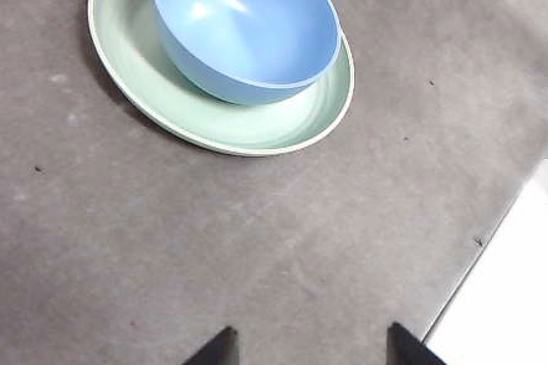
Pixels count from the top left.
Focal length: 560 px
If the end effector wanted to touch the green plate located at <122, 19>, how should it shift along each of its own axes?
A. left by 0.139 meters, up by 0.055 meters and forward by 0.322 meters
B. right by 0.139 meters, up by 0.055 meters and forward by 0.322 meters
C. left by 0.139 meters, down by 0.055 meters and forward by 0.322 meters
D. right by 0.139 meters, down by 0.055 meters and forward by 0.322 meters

A.

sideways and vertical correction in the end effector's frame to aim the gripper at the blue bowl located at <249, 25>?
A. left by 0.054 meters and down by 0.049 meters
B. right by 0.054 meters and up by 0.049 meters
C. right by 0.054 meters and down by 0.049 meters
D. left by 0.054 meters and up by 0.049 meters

D.

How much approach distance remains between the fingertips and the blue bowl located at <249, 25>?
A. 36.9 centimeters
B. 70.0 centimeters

A.

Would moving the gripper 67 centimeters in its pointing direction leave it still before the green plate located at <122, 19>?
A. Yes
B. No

B.

